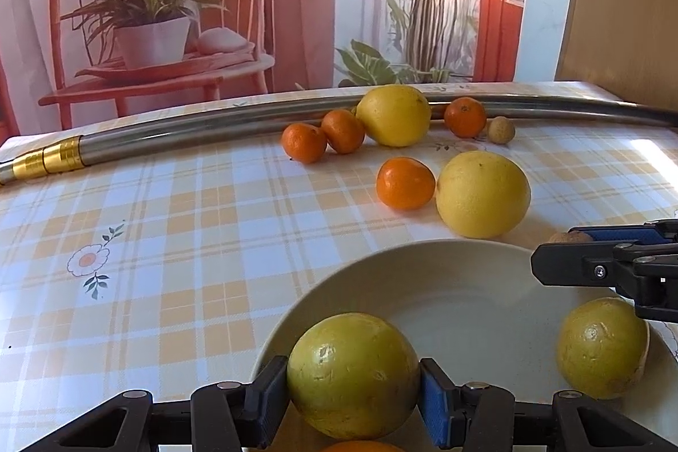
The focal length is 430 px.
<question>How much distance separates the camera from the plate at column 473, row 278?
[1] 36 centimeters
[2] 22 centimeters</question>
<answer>[2] 22 centimeters</answer>
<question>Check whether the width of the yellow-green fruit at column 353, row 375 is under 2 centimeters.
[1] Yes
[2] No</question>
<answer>[2] No</answer>
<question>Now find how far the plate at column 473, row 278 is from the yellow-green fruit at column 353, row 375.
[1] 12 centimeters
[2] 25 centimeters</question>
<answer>[1] 12 centimeters</answer>
